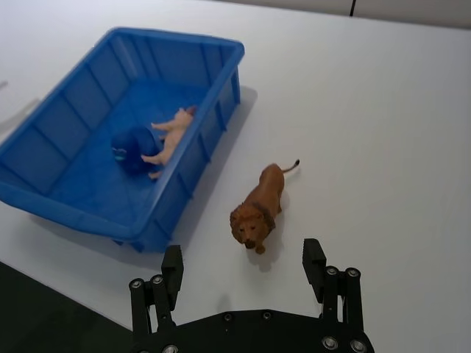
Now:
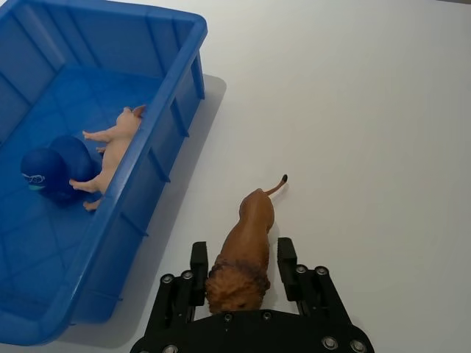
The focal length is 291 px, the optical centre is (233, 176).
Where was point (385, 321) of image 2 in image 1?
[365, 268]
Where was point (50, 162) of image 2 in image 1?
[130, 141]
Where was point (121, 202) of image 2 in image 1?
[180, 164]
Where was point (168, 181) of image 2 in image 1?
[210, 161]
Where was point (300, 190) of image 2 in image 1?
[309, 173]
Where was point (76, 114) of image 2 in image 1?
[144, 113]
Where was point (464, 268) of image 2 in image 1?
[433, 236]
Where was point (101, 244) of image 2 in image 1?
[167, 188]
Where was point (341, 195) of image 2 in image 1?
[341, 178]
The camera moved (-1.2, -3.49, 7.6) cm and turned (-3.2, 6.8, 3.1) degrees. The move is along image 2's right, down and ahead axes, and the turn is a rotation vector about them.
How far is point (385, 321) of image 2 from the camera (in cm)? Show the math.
In image 1: (365, 268)
Lens distortion: small
Without the rotation = (365, 268) rotated by (3.2, -6.8, -3.1) degrees = (328, 241)
Shift in y = 241 - 321 = -80 px
Pixels from centre = 241 - 176 = 65 px
Depth = (focal length * move down - pixels from centre * move ahead) / shift = (291 * (-3.49) - 65 * 7.6) / (-80) = (-1015.59 - 494) / (-80) = -1509.59 / (-80) = 18.9 cm
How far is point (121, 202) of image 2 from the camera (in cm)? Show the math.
In image 1: (180, 164)
Lens distortion: small
Without the rotation = (180, 164) rotated by (3.2, -6.8, -3.1) degrees = (142, 151)
Shift in y = 151 - 202 = -51 px
Pixels from centre = 151 - 176 = -25 px
Depth = (focal length * move down - pixels from centre * move ahead) / shift = (291 * (-3.49) - (-25) * 7.6) / (-51) = (-1015.59 - (-190)) / (-51) = -825.59 / (-51) = 16.2 cm
